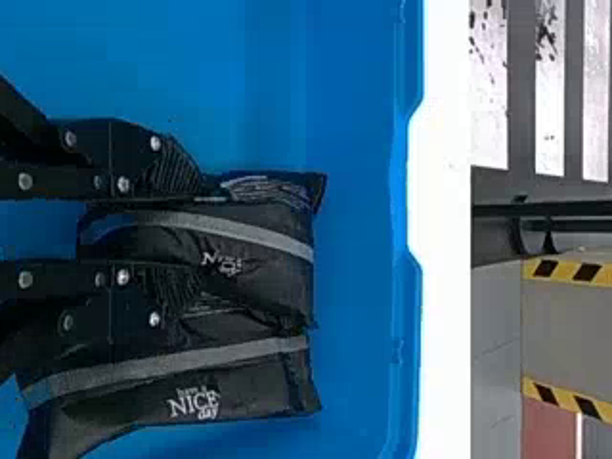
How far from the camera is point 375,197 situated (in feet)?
0.690

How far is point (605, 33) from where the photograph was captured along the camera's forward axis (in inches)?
99.43

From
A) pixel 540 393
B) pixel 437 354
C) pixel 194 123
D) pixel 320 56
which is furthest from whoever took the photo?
pixel 540 393

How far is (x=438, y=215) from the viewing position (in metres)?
0.320

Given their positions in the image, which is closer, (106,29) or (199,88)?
(106,29)

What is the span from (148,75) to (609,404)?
88.55 inches

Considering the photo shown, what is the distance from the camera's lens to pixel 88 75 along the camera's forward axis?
179 millimetres

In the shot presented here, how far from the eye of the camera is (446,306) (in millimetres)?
329

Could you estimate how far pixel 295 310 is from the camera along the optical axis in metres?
0.191

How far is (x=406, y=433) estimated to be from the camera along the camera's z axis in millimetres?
203

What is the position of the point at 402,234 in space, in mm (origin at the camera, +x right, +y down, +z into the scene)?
(49, 2, 206)

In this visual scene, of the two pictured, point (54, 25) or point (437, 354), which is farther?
point (437, 354)

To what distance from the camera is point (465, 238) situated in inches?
13.50

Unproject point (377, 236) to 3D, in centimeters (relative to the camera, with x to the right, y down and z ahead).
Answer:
(3.7, 0.3, 20.9)

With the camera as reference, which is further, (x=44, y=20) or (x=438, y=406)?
(x=438, y=406)

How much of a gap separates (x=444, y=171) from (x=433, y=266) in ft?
0.252

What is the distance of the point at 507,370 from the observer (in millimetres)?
1866

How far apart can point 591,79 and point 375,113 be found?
292.4 cm

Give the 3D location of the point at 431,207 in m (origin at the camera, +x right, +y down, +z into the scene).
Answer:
(0.097, -0.017, 0.315)

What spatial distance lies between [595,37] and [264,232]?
10.259 feet

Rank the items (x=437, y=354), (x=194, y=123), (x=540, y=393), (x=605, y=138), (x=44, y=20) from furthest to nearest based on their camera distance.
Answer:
(x=605, y=138), (x=540, y=393), (x=437, y=354), (x=194, y=123), (x=44, y=20)

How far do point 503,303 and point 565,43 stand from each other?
4.972 feet

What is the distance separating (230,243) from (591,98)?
298.1 centimetres
